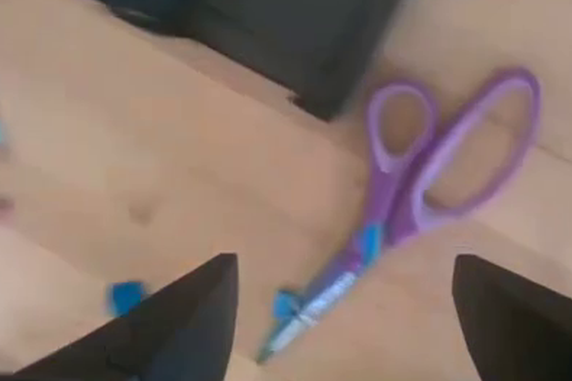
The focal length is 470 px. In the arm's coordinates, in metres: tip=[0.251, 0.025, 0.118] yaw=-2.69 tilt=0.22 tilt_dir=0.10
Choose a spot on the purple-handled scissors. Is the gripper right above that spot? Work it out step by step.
Purple-handled scissors: pixel (398, 218)
Going straight down, the gripper lands at: (386, 165)
Error right in the picture ≈ 0.007 m
Error up in the picture ≈ -0.026 m
Picture right, in the arm's axes = (cos(yaw), sin(yaw)) = (cos(-2.69), sin(-2.69)) = (-0.900, -0.436)
Picture up, in the arm's axes = (-sin(yaw), cos(yaw)) = (0.436, -0.900)
Move = error right × picture right + error up × picture up = 0.007 × (-0.900, -0.436) + (-0.026) × (0.436, -0.900) = (-0.018, 0.020) m
Target = tip + move = (0.251, 0.025) + (-0.018, 0.020) = (0.233, 0.045) m
Distance to move = √((-0.018)² + 0.020²) = 0.027 m
Lined up (within 0.02 m)? 0.027 ≥ 0.02, so no
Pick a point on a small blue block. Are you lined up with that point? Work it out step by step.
Small blue block: pixel (129, 291)
Going straight down, the gripper lands at: (386, 165)
Error right in the picture ≈ -0.143 m
Error up in the picture ≈ -0.082 m
Picture right, in the arm's axes = (cos(yaw), sin(yaw)) = (cos(-2.69), sin(-2.69)) = (-0.900, -0.436)
Picture up, in the arm's axes = (-sin(yaw), cos(yaw)) = (0.436, -0.900)
Move = error right × picture right + error up × picture up = -0.143 × (-0.900, -0.436) + (-0.082) × (0.436, -0.900) = (0.093, 0.136) m
Target = tip + move = (0.251, 0.025) + (0.093, 0.136) = (0.344, 0.161) m
Distance to move = √(0.093² + 0.136²) = 0.165 m
Lined up (within 0.02 m)? 0.165 ≥ 0.02, so no
